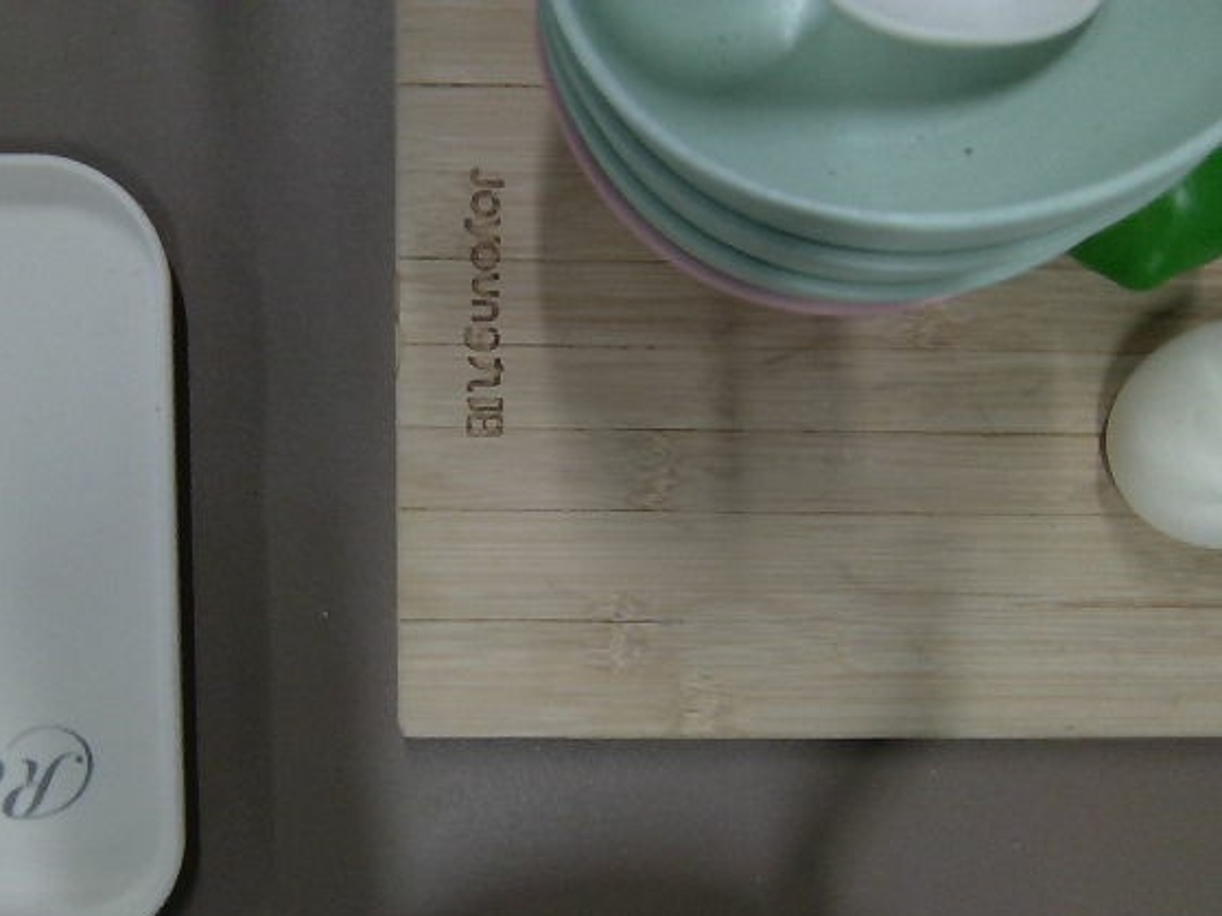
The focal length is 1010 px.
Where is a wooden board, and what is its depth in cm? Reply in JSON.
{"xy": [805, 545], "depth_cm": 28.2}
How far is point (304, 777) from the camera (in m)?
0.300
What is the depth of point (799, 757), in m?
0.303
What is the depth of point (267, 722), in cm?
29.8
